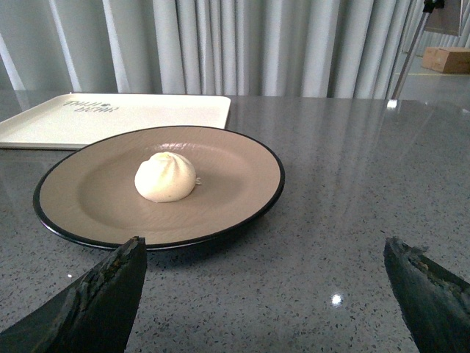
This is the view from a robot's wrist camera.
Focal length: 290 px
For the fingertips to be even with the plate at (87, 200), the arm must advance 14.2 centimetres.
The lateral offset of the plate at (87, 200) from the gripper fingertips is 14.3 centimetres left.
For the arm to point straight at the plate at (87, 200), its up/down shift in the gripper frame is 7.8 centimetres down.
